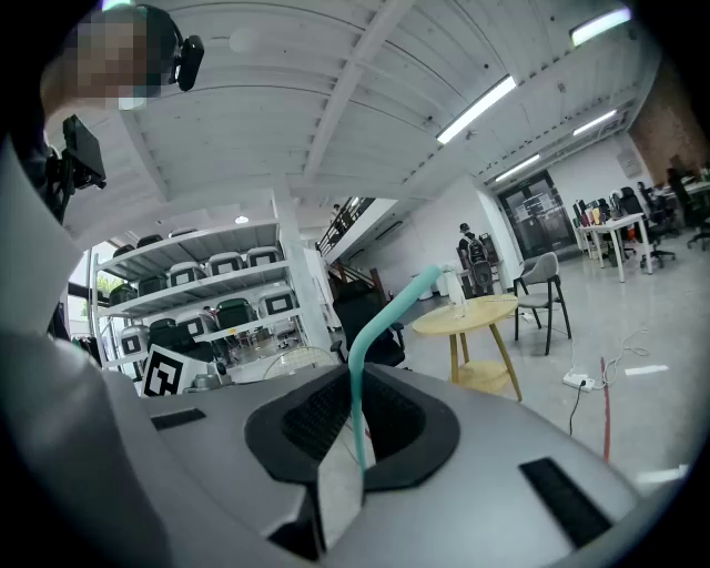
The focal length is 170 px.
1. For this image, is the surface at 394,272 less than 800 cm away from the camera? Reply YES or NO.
YES
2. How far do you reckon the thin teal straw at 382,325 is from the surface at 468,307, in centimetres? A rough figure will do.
roughly 103 cm
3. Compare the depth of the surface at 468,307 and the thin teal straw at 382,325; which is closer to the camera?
It's the thin teal straw at 382,325.
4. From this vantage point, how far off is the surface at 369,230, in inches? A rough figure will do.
190 in from the camera.
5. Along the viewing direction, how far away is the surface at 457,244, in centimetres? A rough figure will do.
The depth is 374 cm.
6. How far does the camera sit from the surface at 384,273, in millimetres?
Roughly 6049 mm from the viewpoint.
